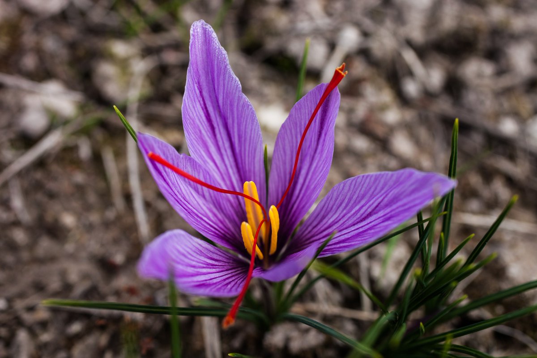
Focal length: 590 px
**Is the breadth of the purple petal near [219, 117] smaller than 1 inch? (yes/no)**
yes

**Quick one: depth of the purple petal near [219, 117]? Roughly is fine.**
The depth is 4 inches.

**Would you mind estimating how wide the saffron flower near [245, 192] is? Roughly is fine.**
Probably around 2 inches.

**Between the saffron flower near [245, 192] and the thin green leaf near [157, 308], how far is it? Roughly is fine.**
Estimated: 1 inch.

